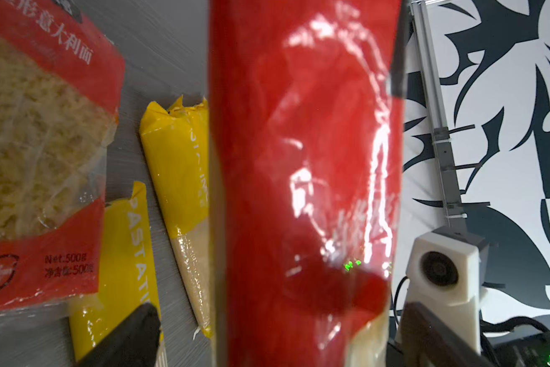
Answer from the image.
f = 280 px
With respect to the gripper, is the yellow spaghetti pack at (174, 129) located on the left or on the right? left
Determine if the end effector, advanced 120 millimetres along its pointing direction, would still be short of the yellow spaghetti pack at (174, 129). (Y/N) Y
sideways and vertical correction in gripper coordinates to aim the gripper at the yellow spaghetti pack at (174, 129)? 123 millimetres left / 34 millimetres down
